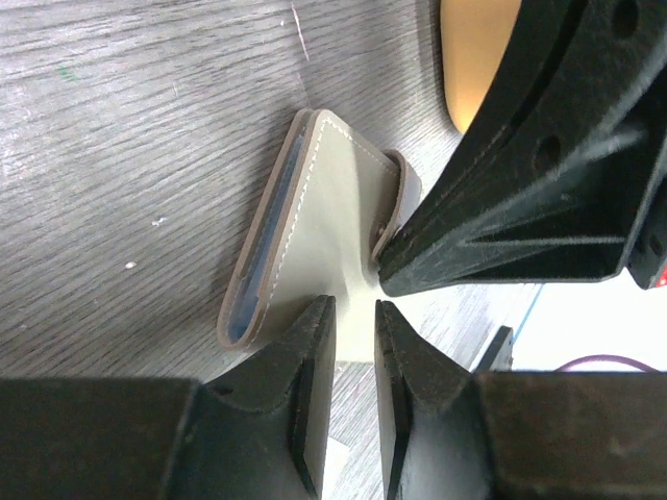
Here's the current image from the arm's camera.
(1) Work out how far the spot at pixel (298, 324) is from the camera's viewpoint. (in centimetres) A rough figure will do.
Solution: Roughly 11 centimetres from the viewpoint.
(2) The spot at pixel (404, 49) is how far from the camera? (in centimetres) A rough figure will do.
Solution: Depth: 19 centimetres.
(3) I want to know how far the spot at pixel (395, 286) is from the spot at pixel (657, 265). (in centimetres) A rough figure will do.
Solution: Around 8 centimetres.
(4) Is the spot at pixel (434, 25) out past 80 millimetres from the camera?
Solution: yes
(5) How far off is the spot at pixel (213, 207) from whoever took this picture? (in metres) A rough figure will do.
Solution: It's roughly 0.13 metres from the lens.
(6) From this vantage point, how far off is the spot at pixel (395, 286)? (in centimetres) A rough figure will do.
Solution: It's about 16 centimetres away.
